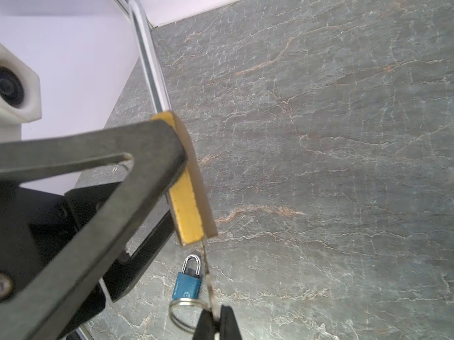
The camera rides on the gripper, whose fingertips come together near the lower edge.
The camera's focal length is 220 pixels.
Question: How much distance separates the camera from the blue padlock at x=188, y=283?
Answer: Approximately 309 mm

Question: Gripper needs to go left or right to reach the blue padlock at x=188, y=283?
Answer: Left

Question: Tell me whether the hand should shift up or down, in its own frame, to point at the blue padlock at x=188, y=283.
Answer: Down

